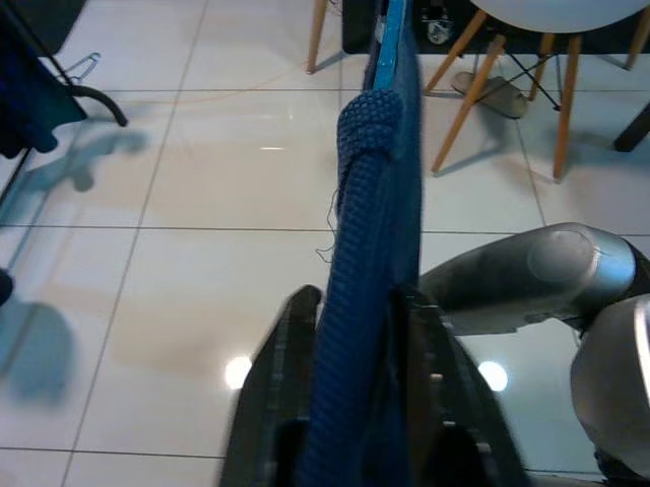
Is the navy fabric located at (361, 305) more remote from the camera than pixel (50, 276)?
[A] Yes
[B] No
B
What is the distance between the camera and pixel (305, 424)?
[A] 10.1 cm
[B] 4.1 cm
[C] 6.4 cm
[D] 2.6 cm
C
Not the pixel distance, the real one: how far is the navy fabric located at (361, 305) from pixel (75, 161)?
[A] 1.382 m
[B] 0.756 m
A
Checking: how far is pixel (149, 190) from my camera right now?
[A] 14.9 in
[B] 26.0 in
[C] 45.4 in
C
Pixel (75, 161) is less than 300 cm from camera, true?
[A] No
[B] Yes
B
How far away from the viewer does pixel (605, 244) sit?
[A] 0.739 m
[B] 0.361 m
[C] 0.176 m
B
